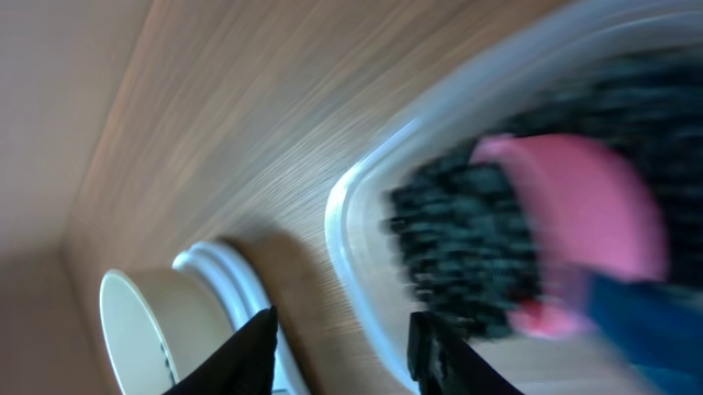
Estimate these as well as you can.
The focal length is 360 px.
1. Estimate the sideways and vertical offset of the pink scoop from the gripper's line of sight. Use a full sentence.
The planar move that aligns the end effector with the pink scoop is 80 millimetres to the right and 21 millimetres up.
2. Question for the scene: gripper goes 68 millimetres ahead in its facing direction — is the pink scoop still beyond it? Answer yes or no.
No
